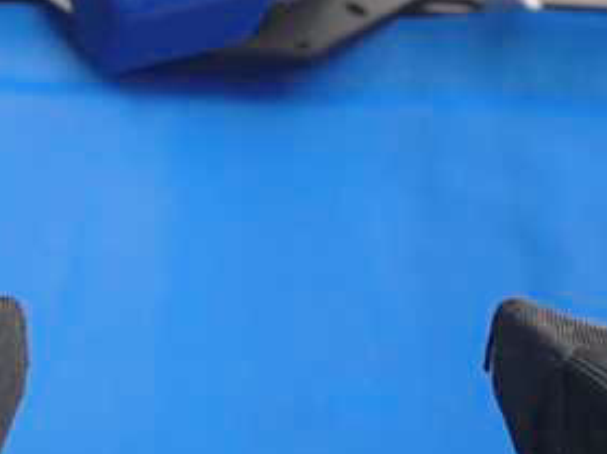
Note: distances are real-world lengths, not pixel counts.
| distance between the spot at pixel column 227, row 300 and the spot at pixel column 342, row 1 | 17 cm |
| depth to the spot at pixel column 31, row 209 | 54 cm |
| lens-to-spot at pixel column 342, row 1 distance | 62 cm |
| viewer distance to the spot at pixel column 227, row 300 | 52 cm |
| the spot at pixel column 72, row 348 camera depth | 49 cm |
| dist the spot at pixel column 588, row 83 to the spot at pixel column 72, row 348 | 27 cm |
